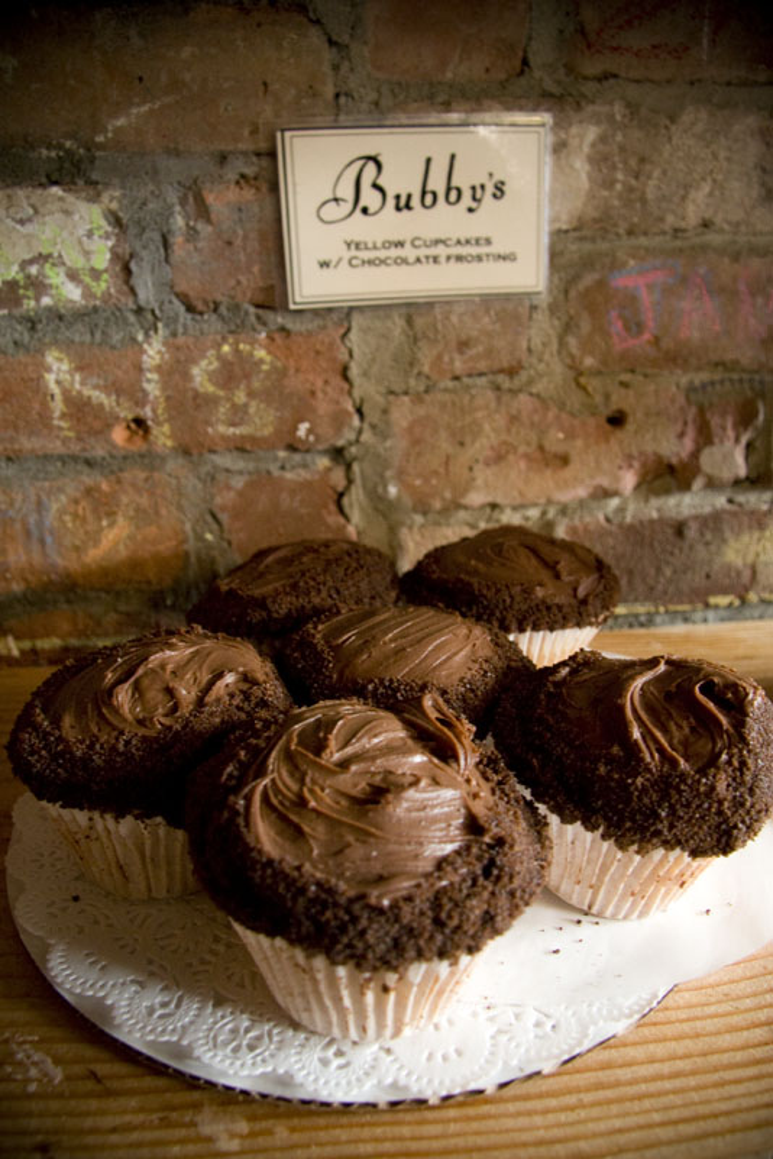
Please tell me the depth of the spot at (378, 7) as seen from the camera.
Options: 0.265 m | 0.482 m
0.482 m
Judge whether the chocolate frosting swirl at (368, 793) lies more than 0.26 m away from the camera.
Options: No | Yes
Yes
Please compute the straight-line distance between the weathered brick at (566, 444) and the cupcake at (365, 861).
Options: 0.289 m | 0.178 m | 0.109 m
0.289 m
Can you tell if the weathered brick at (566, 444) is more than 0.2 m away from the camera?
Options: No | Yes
Yes
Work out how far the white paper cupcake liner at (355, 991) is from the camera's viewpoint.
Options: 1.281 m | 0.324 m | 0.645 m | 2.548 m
0.324 m
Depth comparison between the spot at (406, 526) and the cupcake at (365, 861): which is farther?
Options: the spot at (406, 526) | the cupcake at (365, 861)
the spot at (406, 526)
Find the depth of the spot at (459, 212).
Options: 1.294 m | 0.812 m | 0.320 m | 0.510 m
0.510 m
